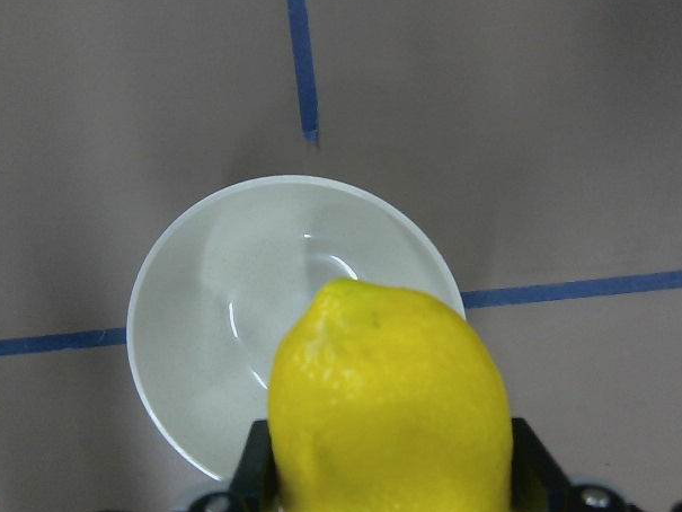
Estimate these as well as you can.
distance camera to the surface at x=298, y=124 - 28 cm
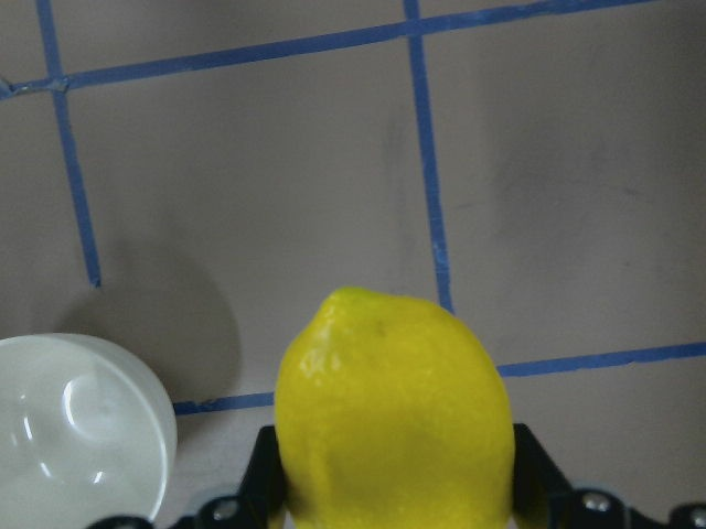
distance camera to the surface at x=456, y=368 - 13 cm
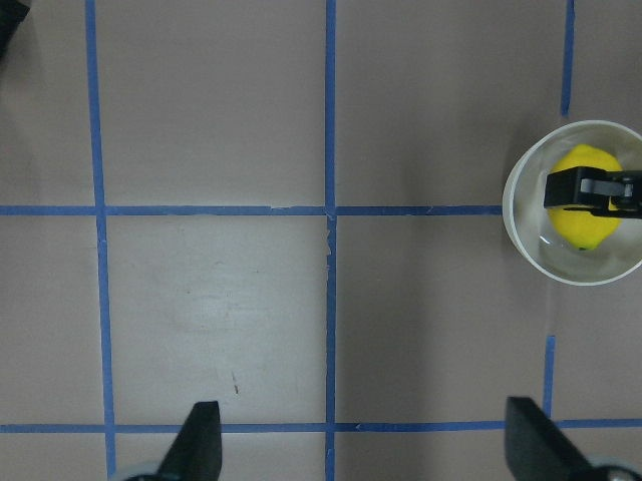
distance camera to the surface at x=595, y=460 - 54 cm
